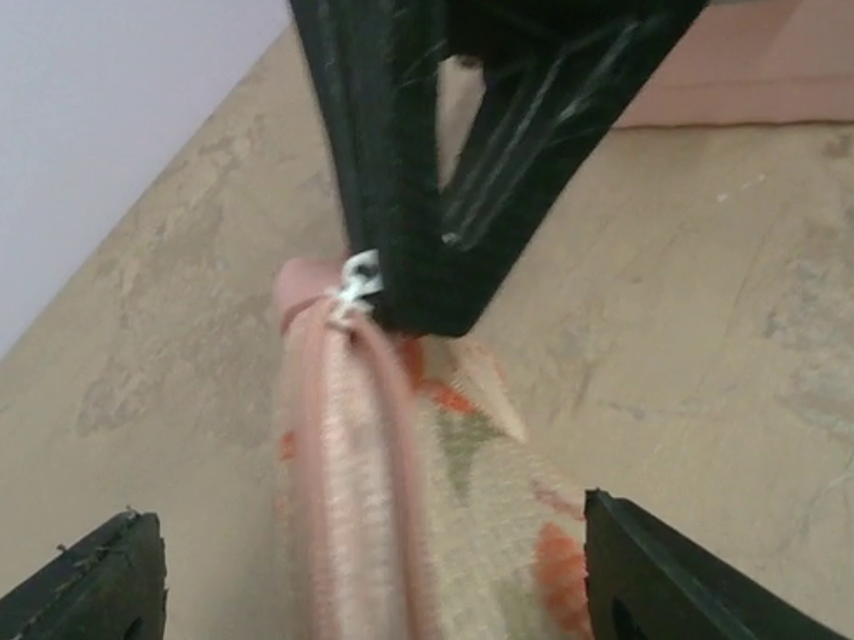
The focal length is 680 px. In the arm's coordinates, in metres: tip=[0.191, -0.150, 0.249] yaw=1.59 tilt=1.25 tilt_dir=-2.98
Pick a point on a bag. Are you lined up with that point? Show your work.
Bag: at (433, 555)
Where the gripper would land if lowered vertically: (370, 541)
Offset right in the picture ≈ 0.008 m
Offset up in the picture ≈ -0.003 m
Picture right, in the arm's axes = (cos(yaw), sin(yaw)) = (cos(1.59), sin(1.59)) = (-0.019, 1.000)
Picture up, in the arm's axes = (-sin(yaw), cos(yaw)) = (-1.000, -0.019)
Move = offset right * picture right + offset up * picture up = 0.008 * (-0.019, 1.000) + (-0.003) * (-1.000, -0.019) = (0.003, 0.008) m
Goal = tip + move = (0.191, -0.150) + (0.003, 0.008) = (0.194, -0.142) m
Length of the move = sqrt(0.003^2 + 0.008^2) = 0.009 m
Lined up (within 0.02 m)? 0.009 < 0.02, so yes
